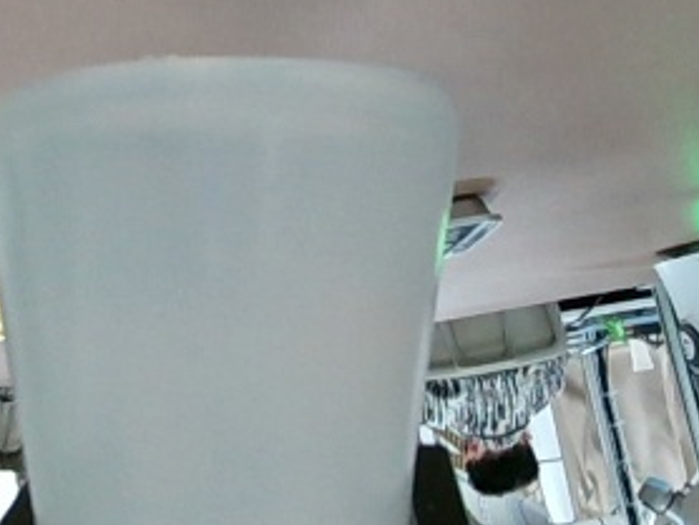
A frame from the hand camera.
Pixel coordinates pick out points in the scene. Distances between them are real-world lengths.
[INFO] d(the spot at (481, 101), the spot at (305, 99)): 34.0 centimetres
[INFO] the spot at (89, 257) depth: 12.8 centimetres
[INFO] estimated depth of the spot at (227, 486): 12.8 centimetres
